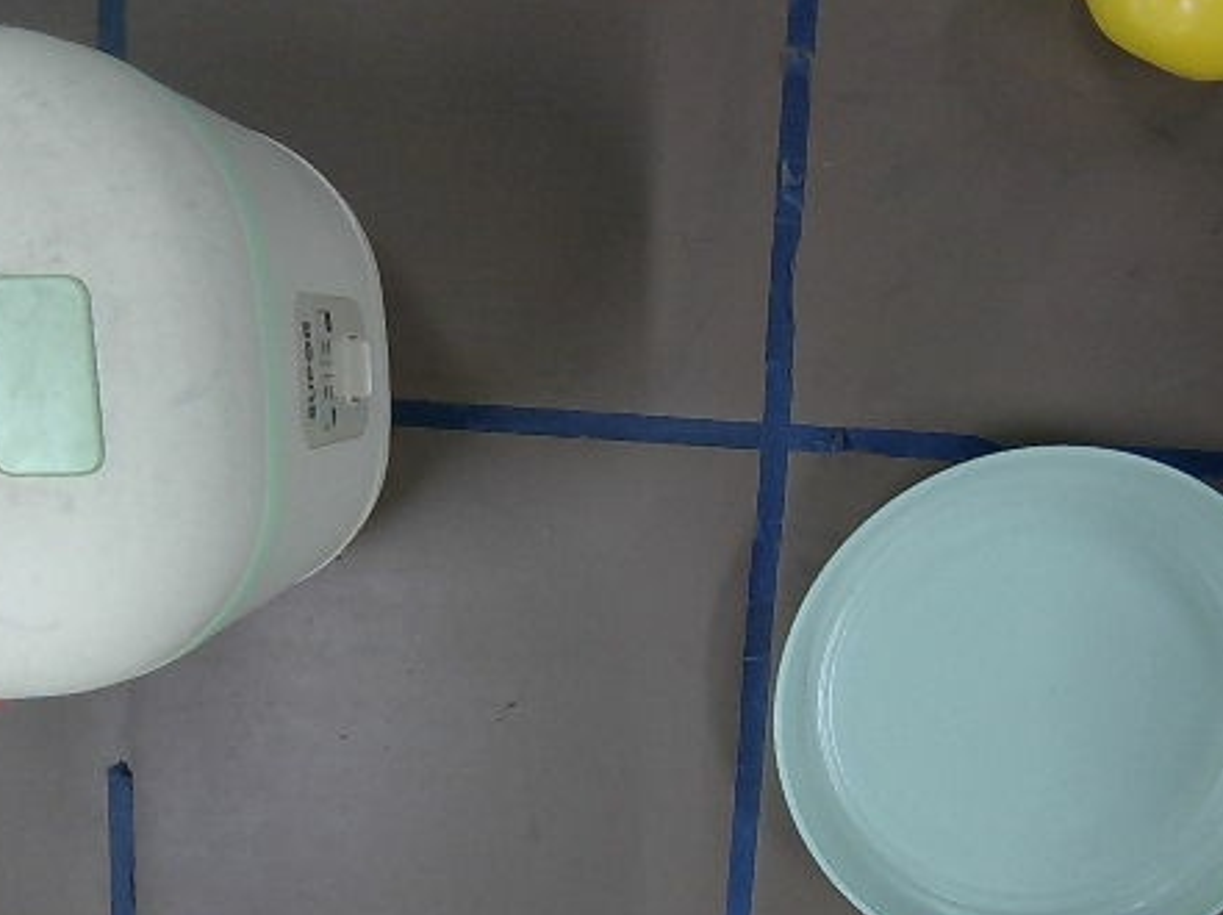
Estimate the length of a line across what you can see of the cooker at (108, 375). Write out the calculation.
True span ≈ 15.0 cm
Edges: (108, 56), (108, 683)
Apparent span = 683 - 56 = 627 px
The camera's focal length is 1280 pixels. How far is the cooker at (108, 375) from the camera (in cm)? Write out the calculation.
Depth = focal length × true span / apparent span = 1280 × 15.0 / 627 = 30.6 cm
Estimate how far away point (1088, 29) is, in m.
0.446
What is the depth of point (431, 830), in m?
0.507
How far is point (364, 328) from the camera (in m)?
0.407
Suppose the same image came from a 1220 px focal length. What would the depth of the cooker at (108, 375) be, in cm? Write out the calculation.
Depth = focal length × true span / apparent span = 1220 × 15.0 / 627 = 29.2 cm
